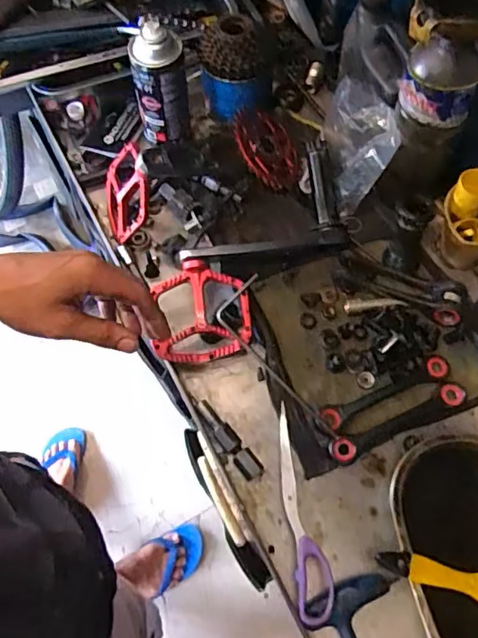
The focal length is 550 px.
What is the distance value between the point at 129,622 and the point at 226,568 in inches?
27.63

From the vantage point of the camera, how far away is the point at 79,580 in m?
0.526

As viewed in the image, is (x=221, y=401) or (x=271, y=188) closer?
(x=221, y=401)

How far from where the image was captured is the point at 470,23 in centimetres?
42.0

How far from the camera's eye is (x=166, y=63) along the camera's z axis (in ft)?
1.965

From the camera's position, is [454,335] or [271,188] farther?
[271,188]

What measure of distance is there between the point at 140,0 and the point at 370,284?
491 millimetres

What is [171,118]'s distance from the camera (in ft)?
2.193

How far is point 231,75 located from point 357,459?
1.592 feet

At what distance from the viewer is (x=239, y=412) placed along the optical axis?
61.2cm

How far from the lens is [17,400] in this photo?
166.5 centimetres

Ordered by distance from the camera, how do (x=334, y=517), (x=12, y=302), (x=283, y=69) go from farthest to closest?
(x=283, y=69)
(x=334, y=517)
(x=12, y=302)

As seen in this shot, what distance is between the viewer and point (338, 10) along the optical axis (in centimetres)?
69.7

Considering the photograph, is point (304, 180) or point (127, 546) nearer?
point (304, 180)

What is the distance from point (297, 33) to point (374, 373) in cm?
51.8

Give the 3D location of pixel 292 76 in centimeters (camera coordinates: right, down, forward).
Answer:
(8.0, -36.6, 78.7)

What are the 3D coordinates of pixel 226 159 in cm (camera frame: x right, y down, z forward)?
(-1.5, -20.4, 67.3)

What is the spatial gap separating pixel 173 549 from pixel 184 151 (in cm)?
97.9

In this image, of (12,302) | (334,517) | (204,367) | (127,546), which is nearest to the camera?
(12,302)

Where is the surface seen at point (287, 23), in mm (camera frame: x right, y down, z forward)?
(75, -458, 806)

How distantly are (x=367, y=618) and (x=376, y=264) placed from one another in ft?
1.192

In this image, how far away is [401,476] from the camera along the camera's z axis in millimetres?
582

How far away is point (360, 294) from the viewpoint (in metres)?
0.652
